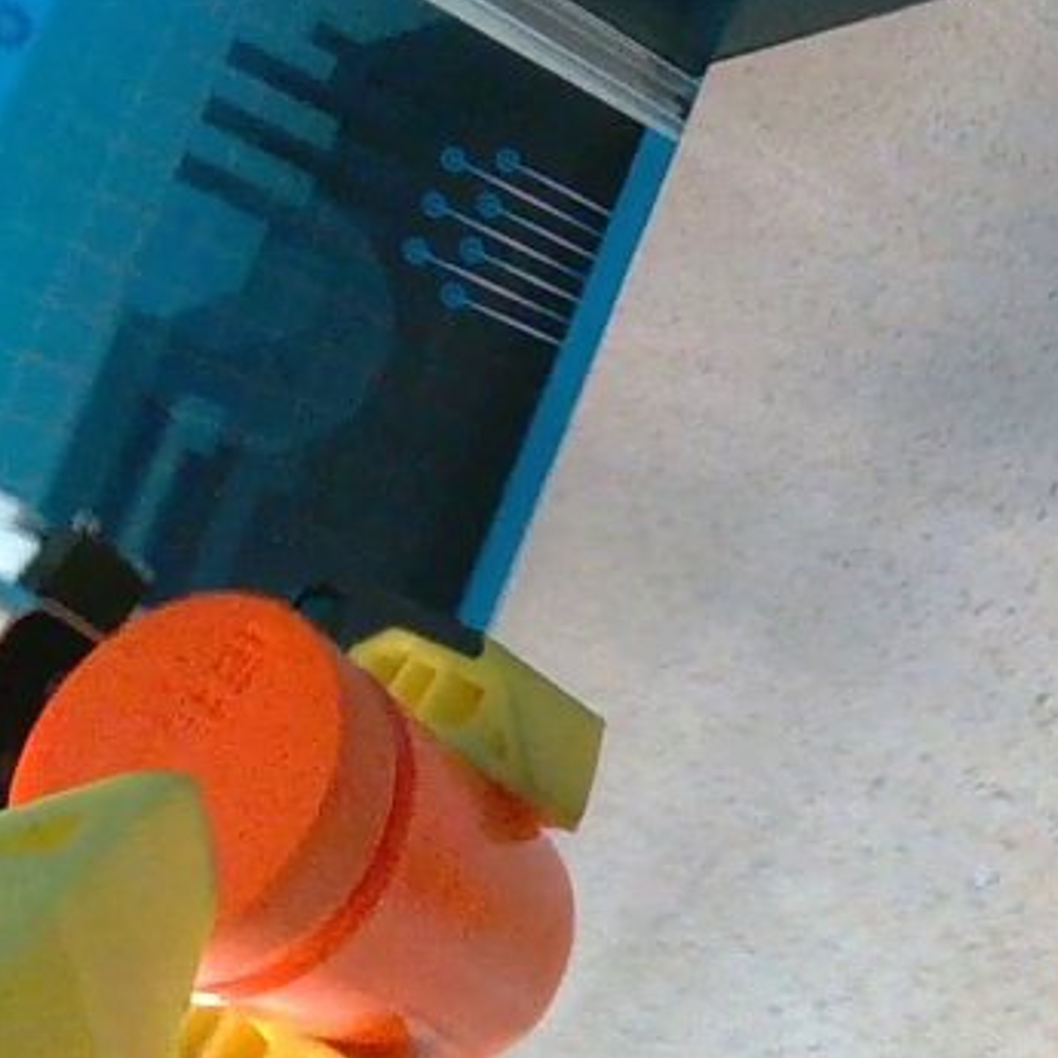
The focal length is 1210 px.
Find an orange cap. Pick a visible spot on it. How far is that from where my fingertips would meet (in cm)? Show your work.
Where the fingertips would meet: pixel (653, 832), depth: about 9.3 cm
Orange cap: pixel (219, 688), depth: about 16.7 cm
Ahead = object depth - fingertip depth = 16.7 - 9.3 = 7.4 cm
Right of the fingertips: about -6.0 cm
Down from the fingertips: about 0.8 cm
Straight-line distance = sqrt(ahead^2 + right^2 + down^2) = sqrt(7.4^2 + (-6.0)^2 + 0.8^2) = 9.6 cm
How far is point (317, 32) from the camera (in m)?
0.831
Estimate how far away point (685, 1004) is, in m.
0.543
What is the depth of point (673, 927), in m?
0.569
